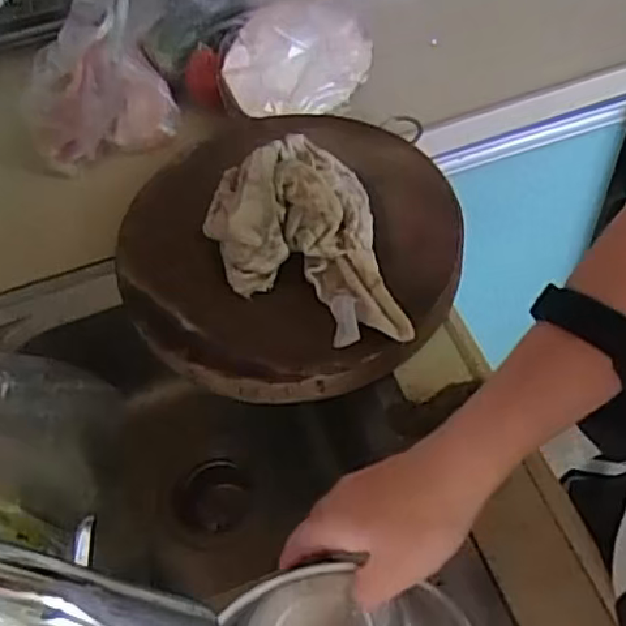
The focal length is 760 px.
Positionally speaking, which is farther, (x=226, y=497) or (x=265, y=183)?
(x=226, y=497)

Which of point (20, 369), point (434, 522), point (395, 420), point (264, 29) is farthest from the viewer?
point (264, 29)

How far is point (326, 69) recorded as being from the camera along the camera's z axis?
2.581 feet

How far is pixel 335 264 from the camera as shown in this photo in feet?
2.068

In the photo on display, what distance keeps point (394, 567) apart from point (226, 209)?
34.9cm

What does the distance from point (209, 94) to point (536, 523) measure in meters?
0.534

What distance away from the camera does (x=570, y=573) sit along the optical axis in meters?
0.530

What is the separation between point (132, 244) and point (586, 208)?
2.129 ft

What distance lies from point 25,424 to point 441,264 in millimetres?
345

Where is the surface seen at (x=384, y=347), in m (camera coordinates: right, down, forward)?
(0.055, 0.026, 0.588)

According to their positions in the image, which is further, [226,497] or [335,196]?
[226,497]

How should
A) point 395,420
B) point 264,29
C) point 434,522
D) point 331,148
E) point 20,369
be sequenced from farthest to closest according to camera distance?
point 264,29
point 331,148
point 395,420
point 20,369
point 434,522

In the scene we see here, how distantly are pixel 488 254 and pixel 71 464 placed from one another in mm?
628

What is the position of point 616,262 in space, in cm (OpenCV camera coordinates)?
(16.2, -2.7, 39.9)

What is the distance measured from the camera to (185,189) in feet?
2.351

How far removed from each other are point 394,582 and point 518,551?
0.179m

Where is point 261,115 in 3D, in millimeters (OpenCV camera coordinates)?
(-53, -204, 772)

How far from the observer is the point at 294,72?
30.62 inches

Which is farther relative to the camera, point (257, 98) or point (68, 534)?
point (257, 98)

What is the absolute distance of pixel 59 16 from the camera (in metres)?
0.926

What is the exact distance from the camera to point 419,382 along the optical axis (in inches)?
24.32

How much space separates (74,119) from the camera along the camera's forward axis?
732mm

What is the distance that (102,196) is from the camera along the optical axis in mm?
807
